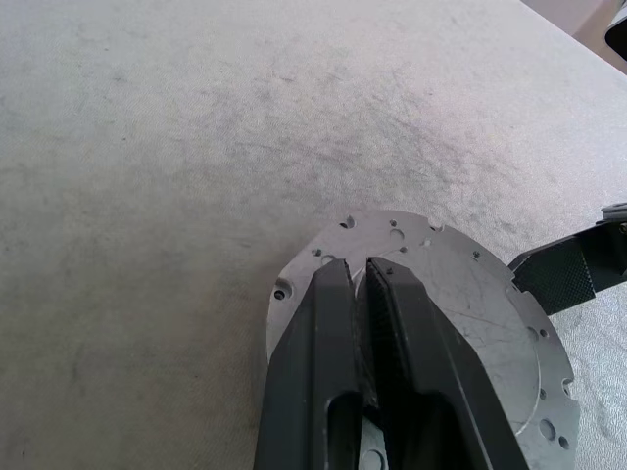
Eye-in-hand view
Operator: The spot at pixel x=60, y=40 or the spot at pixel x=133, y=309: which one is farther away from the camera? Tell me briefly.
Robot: The spot at pixel x=60, y=40, by depth.
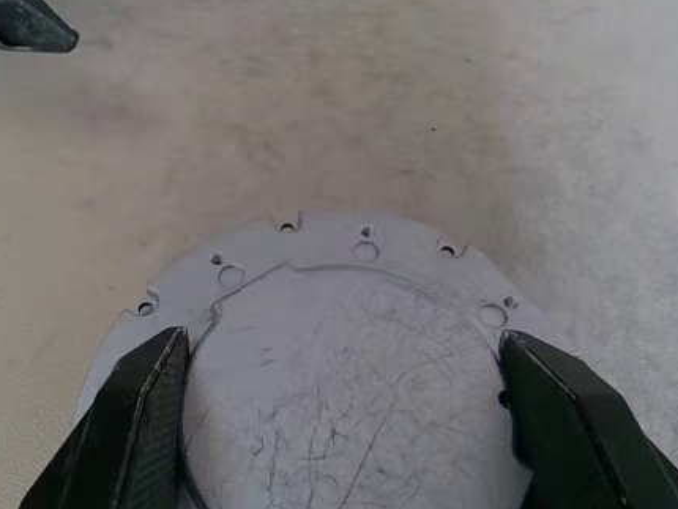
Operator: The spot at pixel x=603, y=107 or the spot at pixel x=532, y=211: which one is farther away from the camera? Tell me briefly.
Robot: The spot at pixel x=603, y=107, by depth.
